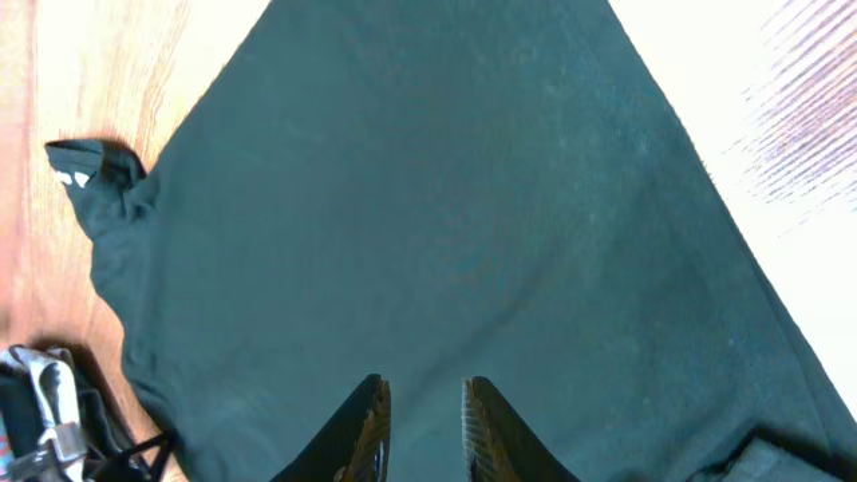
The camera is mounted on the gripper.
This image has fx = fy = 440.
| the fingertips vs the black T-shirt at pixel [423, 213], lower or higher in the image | Lower. |
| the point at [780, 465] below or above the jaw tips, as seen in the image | Below. |
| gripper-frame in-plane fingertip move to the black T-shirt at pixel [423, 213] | Left: 0.2 centimetres, down: 2.8 centimetres. |
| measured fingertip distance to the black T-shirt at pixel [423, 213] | 18.8 centimetres. |
